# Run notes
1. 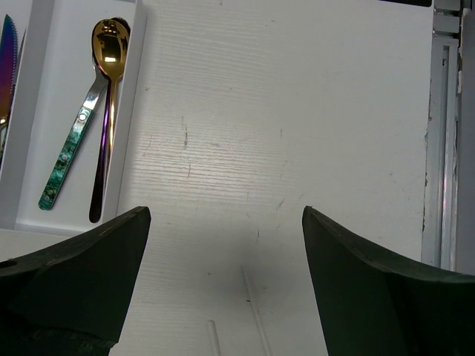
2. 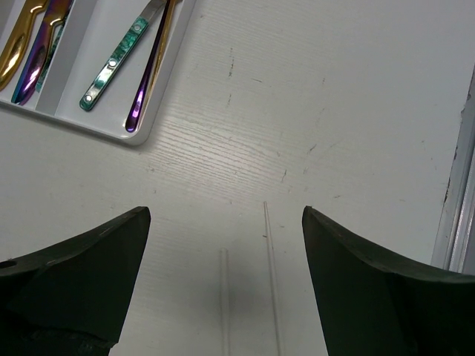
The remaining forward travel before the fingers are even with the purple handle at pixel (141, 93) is 0.19 m.
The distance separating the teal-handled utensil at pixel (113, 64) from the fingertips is 0.24 m.
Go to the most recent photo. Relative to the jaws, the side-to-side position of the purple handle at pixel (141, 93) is 0.10 m left.
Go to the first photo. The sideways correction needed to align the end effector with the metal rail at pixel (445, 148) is 0.26 m right.
